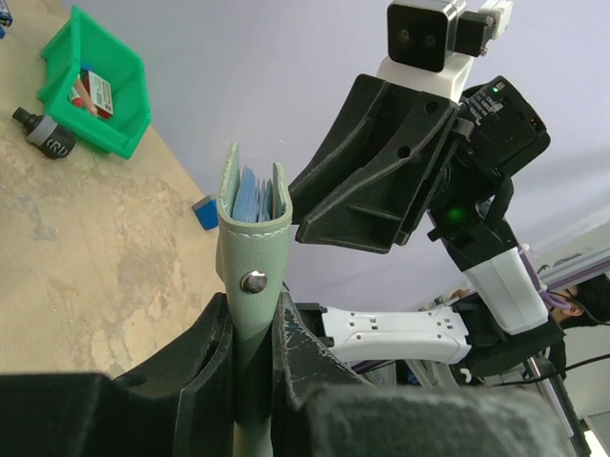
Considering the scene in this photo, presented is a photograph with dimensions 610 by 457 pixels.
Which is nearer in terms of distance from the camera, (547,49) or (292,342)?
(292,342)

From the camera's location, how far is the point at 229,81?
699 mm

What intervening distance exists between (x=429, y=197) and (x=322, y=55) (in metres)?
0.478

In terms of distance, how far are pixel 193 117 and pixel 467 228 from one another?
53.9cm

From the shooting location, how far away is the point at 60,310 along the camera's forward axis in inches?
15.18

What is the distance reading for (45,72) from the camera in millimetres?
536

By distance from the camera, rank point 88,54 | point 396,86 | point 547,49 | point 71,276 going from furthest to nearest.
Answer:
point 547,49
point 88,54
point 71,276
point 396,86

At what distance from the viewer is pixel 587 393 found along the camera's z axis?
2.868 m

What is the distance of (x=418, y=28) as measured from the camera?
0.836 ft

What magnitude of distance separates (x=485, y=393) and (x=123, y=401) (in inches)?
1.27

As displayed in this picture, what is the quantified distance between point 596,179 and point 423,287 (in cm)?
36.2

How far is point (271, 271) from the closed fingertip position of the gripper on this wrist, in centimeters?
4.7

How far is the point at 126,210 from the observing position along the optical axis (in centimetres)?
54.4

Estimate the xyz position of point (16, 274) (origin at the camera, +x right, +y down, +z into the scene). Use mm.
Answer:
(-270, 43, 363)

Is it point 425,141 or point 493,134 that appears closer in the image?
point 425,141

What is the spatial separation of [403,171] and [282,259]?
16.7 cm

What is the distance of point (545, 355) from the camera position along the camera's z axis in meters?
0.594

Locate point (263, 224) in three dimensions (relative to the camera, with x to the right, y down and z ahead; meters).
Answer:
(-0.010, -0.001, 0.099)

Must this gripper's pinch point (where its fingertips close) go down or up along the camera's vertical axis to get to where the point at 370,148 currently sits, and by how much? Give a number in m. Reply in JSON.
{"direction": "up", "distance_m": 0.078}

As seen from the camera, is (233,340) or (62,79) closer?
(233,340)

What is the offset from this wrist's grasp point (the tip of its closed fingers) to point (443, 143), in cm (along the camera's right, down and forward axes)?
(10.3, -7.9, 11.3)

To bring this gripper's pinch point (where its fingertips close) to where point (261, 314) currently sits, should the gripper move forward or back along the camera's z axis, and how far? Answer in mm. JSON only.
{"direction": "back", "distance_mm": 40}

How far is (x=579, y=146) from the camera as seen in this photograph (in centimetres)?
74.6

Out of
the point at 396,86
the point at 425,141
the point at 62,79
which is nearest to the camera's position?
the point at 425,141

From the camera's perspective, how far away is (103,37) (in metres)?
0.574

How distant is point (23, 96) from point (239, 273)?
532mm

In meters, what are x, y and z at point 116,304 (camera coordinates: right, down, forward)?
(-0.215, 0.086, 0.451)
